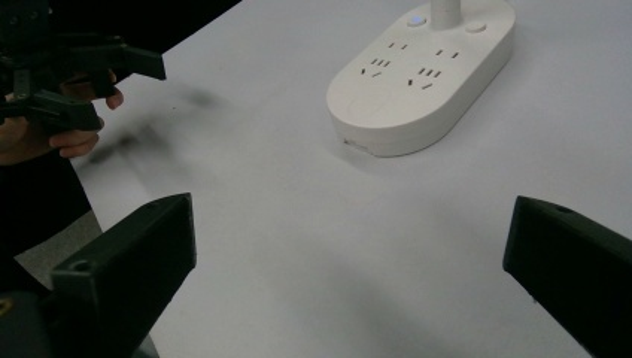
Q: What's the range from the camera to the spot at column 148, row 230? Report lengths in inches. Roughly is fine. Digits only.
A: 3
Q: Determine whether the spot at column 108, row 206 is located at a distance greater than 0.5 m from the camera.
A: No.
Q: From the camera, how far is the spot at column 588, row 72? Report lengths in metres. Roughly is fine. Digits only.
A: 0.22
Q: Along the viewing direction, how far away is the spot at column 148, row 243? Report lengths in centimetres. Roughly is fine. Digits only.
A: 7
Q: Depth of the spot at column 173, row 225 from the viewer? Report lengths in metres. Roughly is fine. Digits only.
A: 0.08
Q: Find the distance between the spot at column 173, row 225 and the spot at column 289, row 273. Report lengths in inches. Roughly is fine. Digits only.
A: 5
